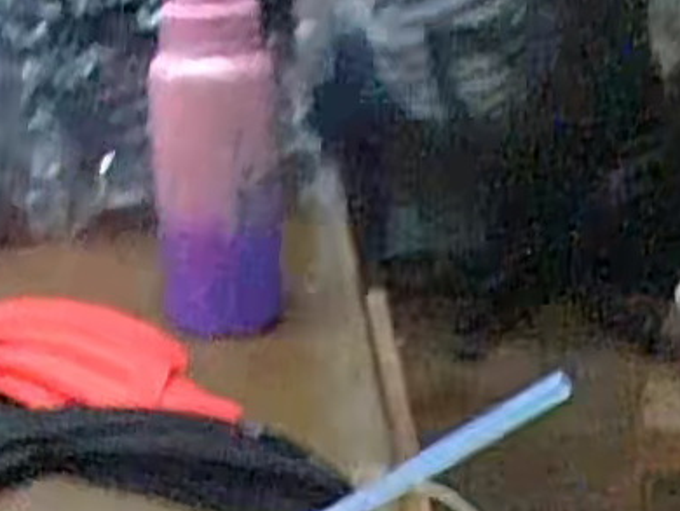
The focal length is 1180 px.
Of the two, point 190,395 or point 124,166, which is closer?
point 190,395

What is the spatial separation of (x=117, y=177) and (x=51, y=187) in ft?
0.205

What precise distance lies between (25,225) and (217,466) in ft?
1.540

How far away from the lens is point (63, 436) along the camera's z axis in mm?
666

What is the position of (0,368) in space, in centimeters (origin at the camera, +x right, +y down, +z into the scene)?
(-21.6, 7.2, 73.4)

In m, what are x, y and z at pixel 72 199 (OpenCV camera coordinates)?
(-0.242, -0.051, 1.059)

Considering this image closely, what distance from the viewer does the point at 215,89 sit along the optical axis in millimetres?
781

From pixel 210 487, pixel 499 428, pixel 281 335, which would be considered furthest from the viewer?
pixel 281 335

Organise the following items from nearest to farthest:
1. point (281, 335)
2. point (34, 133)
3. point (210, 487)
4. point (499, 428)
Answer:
point (499, 428)
point (210, 487)
point (281, 335)
point (34, 133)

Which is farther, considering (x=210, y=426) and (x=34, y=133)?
(x=34, y=133)

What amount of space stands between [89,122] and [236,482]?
451mm

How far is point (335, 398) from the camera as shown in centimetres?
90.2

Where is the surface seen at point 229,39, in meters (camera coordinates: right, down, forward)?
(-0.071, -0.138, 0.767)

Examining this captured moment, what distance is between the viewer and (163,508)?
0.635 metres

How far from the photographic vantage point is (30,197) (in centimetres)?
104.7

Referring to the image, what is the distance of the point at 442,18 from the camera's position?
7.888 feet

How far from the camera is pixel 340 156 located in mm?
1179

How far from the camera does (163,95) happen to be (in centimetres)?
79.0

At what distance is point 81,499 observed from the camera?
64.0 cm

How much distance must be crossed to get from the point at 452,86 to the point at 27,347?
6.083 ft

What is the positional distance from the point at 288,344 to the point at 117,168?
27.3 centimetres

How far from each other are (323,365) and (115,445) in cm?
24.8
